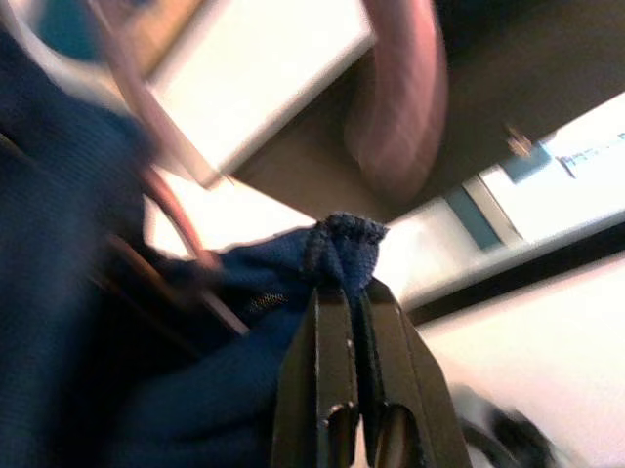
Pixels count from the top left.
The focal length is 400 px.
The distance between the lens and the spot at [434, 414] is 6.9cm.
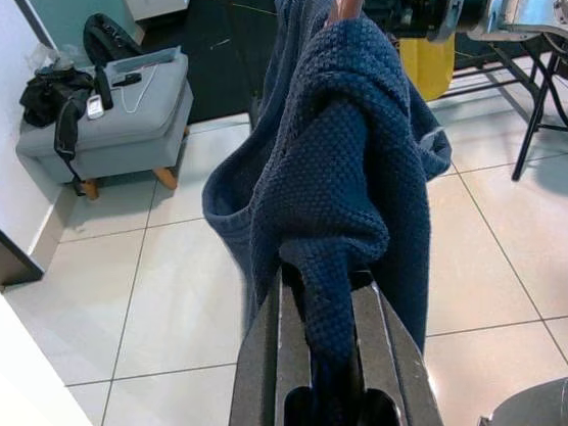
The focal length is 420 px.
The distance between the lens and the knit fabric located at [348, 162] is 8.3cm.
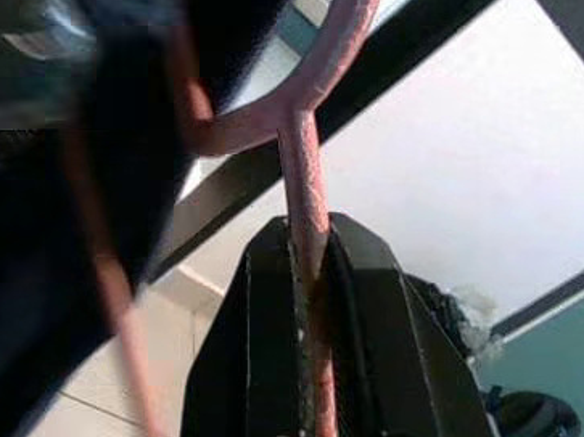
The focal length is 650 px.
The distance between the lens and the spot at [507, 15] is 105.5cm.
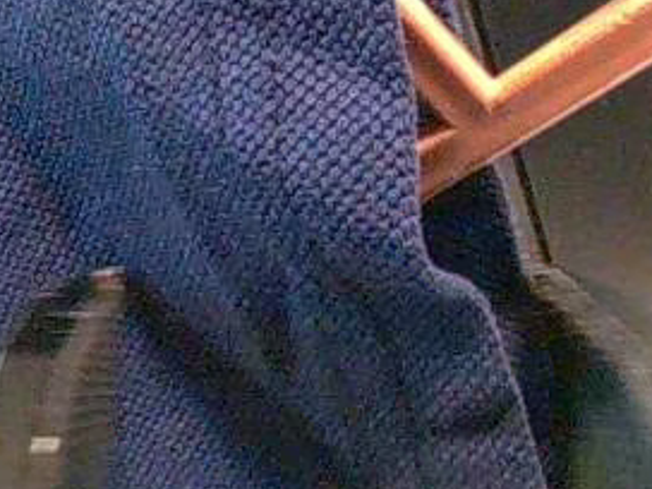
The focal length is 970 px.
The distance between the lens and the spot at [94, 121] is 9.3cm.
